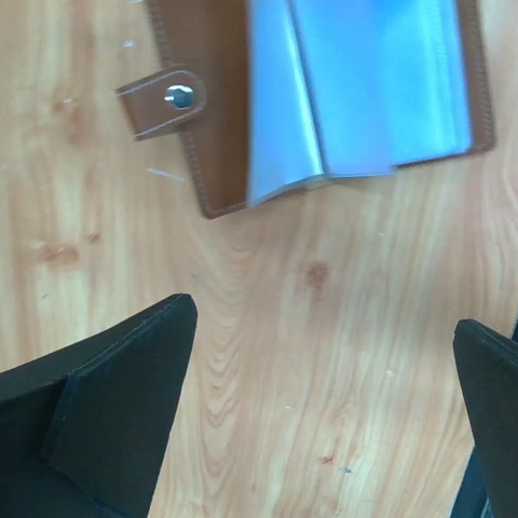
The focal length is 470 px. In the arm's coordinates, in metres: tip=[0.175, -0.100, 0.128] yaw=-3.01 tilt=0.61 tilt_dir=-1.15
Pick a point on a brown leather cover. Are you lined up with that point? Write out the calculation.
Brown leather cover: at (199, 26)
Spot straight below the gripper: (362, 238)
Error right in the picture ~ -0.078 m
Error up in the picture ~ 0.104 m
Picture right, in the arm's axes = (cos(yaw), sin(yaw)) = (cos(-3.01), sin(-3.01)) = (-0.991, -0.131)
Picture up, in the arm's axes = (-sin(yaw), cos(yaw)) = (0.131, -0.991)
Move = error right * picture right + error up * picture up = -0.078 * (-0.991, -0.131) + 0.104 * (0.131, -0.991) = (0.091, -0.093) m
Target = tip + move = (0.175, -0.100) + (0.091, -0.093) = (0.266, -0.193) m
Distance to move = sqrt(0.091**2 + (-0.093)**2) = 0.130 m
Lined up (within 0.02 m)? 0.130 >= 0.02, so no
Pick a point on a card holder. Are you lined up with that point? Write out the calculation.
Card holder: at (357, 99)
Spot straight below the gripper: (362, 238)
Error right in the picture ~ -0.004 m
Error up in the picture ~ 0.072 m
Picture right, in the arm's axes = (cos(yaw), sin(yaw)) = (cos(-3.01), sin(-3.01)) = (-0.991, -0.131)
Picture up, in the arm's axes = (-sin(yaw), cos(yaw)) = (0.131, -0.991)
Move = error right * picture right + error up * picture up = -0.004 * (-0.991, -0.131) + 0.072 * (0.131, -0.991) = (0.013, -0.071) m
Target = tip + move = (0.175, -0.100) + (0.013, -0.071) = (0.188, -0.171) m
Distance to move = sqrt(0.013**2 + (-0.071)**2) = 0.072 m
Lined up (within 0.02 m)? 0.072 >= 0.02, so no
